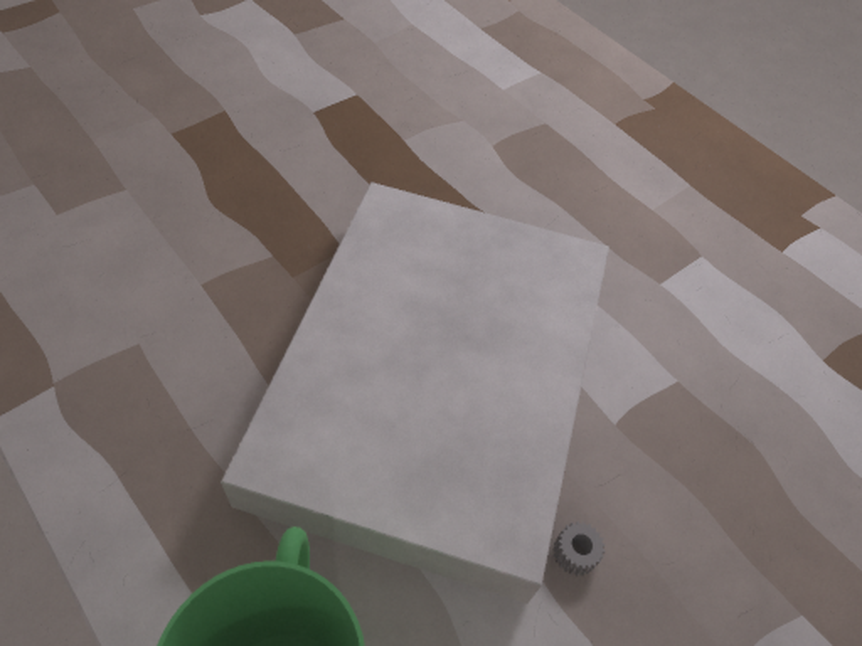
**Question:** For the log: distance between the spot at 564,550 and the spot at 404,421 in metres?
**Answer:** 0.12 m

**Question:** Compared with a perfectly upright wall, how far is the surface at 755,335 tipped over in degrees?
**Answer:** 90 deg

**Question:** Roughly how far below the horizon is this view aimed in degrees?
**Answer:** 55 deg

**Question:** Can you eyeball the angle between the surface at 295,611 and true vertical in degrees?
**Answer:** 5 deg

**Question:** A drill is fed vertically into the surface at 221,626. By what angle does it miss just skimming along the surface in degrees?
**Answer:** 4 deg

